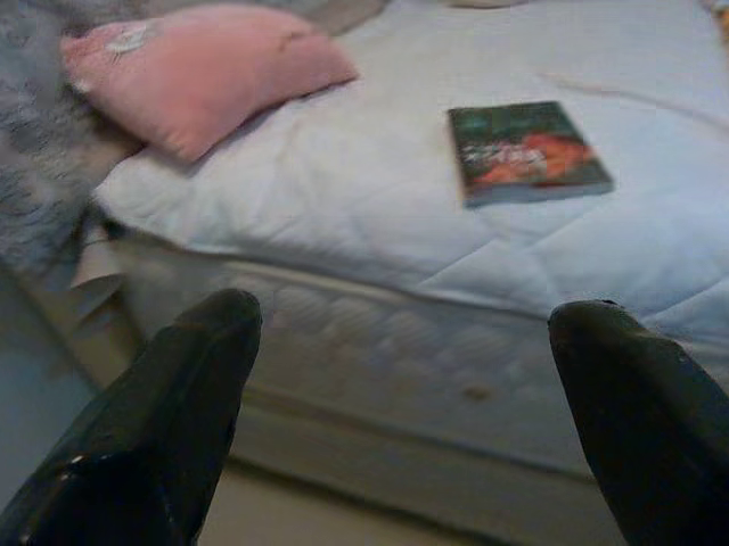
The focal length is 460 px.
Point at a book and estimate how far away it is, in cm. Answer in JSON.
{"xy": [527, 149], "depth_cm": 50.6}
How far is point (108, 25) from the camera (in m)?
0.64
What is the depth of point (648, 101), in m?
0.58
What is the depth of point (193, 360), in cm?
6.9
